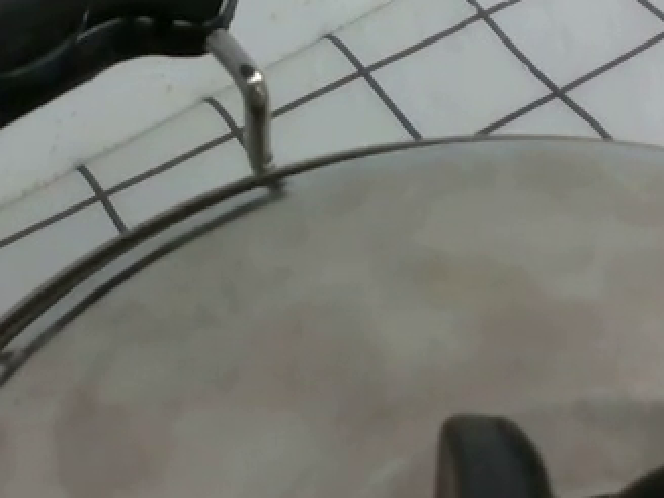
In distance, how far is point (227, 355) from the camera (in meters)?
0.181

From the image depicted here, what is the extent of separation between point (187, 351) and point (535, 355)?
0.051 metres

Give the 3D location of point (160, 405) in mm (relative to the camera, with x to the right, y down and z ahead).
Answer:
(-25, 23, 178)

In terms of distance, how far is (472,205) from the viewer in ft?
0.666

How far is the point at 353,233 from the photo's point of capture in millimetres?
195

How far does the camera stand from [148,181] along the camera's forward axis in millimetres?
418

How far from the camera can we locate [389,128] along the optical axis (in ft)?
1.421

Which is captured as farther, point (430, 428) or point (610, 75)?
point (610, 75)

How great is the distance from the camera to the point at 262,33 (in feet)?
1.420

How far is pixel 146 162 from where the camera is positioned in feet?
1.386

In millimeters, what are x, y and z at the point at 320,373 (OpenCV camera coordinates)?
(-2, 18, 180)

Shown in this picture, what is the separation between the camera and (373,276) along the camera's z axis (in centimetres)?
18.9

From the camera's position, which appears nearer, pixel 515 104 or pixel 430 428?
pixel 430 428

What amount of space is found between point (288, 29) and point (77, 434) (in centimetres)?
28.5

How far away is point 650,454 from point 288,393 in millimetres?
50

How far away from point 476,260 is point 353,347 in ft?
0.085

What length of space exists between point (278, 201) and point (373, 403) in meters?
0.041

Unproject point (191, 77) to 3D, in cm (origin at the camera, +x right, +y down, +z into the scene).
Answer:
(-5.0, -6.1, 42.8)

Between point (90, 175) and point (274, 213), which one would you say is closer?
point (274, 213)

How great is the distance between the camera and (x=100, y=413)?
0.178m

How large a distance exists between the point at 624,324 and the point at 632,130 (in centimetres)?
25.8
